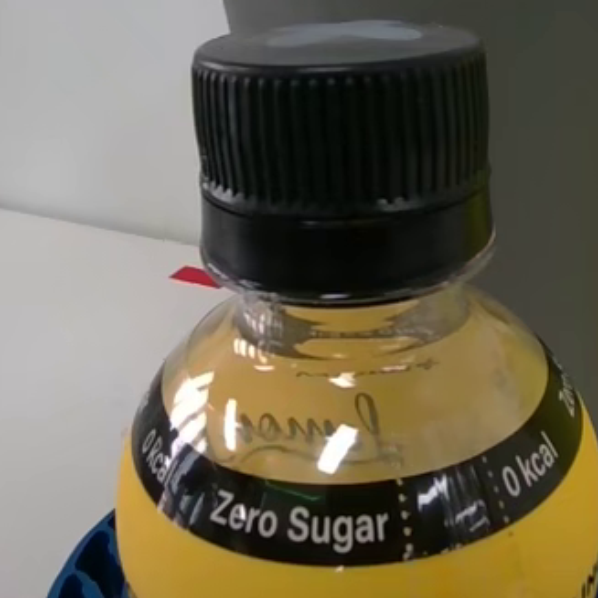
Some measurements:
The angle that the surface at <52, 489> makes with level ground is 0°.
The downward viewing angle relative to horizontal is 29°.
